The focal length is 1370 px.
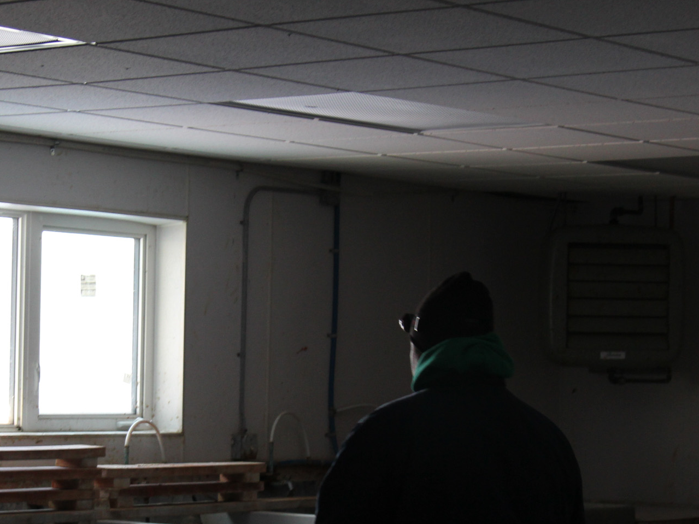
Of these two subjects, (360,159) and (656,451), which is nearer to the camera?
(360,159)

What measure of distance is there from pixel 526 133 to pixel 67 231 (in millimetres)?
2338

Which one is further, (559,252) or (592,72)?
(559,252)

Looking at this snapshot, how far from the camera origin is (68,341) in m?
6.88

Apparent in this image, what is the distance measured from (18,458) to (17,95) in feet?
4.90

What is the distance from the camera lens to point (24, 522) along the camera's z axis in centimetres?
563

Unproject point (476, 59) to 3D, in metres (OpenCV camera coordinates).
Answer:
(0.42, -0.68, 4.63)

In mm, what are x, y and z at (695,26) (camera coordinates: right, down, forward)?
(1024, -695, 4148)

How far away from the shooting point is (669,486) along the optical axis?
897 centimetres

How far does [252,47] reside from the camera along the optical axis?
4517 mm

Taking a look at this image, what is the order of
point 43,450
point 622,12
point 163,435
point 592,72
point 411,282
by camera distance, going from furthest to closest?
point 411,282, point 163,435, point 43,450, point 592,72, point 622,12

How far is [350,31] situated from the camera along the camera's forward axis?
168 inches

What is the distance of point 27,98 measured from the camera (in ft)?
17.9

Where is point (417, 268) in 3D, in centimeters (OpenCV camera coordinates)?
(41, 4, 837)

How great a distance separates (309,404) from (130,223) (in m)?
1.50

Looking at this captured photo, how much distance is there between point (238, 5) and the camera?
3962 millimetres

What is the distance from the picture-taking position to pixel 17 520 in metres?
5.61

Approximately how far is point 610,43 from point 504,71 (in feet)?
1.74

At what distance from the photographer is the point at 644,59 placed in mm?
4610

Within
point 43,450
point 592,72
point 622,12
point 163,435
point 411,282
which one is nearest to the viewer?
point 622,12

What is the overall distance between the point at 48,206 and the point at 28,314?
1.79 ft

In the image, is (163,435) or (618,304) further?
(618,304)

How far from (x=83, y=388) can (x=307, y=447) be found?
1417 millimetres
